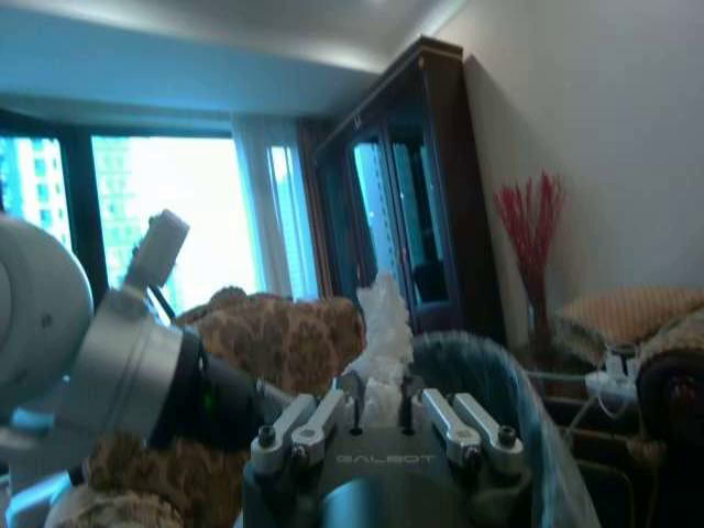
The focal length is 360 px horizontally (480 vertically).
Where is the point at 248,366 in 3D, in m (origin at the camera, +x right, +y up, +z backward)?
(-0.369, -0.250, -1.218)

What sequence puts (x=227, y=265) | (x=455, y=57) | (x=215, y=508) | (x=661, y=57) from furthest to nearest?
(x=227, y=265) → (x=455, y=57) → (x=661, y=57) → (x=215, y=508)

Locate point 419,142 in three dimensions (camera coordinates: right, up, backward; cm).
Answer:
(43.4, 64.9, -244.5)

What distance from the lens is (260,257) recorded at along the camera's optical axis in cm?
343.7

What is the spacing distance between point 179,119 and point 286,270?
4.535 ft

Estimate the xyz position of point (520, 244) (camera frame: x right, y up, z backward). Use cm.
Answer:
(95.7, 10.6, -207.3)

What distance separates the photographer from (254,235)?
343.4cm

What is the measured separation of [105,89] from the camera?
7.886ft

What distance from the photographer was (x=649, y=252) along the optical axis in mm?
1746

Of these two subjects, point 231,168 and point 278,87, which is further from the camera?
point 231,168

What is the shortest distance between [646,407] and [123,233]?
131.21 inches

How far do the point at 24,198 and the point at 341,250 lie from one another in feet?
7.798

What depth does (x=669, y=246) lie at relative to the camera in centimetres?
168.5

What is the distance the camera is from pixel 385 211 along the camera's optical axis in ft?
8.980

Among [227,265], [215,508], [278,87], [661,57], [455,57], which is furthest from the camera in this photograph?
[227,265]

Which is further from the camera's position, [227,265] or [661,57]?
[227,265]

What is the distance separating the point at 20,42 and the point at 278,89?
1.563 m

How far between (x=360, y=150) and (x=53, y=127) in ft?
7.722

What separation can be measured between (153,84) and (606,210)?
2.902 meters

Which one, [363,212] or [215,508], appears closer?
[215,508]

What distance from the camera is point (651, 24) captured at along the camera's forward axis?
167.8cm

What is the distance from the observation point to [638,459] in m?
1.089

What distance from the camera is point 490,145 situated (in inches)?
95.18
